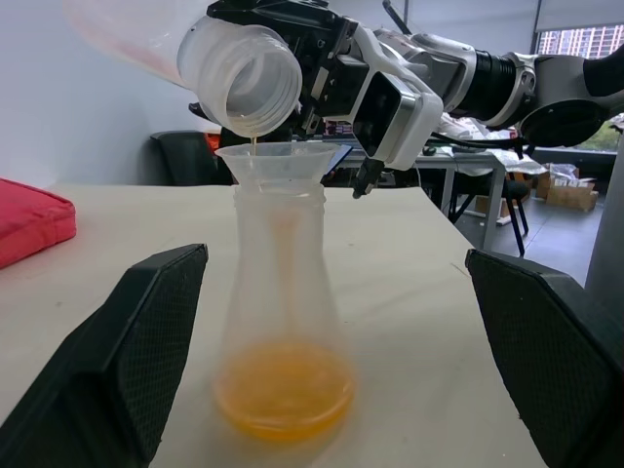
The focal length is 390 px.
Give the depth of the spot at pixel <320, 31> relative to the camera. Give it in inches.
8.1 in
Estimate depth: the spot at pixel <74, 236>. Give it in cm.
53.6 cm
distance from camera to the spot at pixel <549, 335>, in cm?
6.7 cm
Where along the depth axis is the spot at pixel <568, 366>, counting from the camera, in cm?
6.3 cm
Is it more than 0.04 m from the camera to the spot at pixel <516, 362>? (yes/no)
yes
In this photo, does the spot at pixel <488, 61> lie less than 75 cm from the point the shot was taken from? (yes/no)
yes
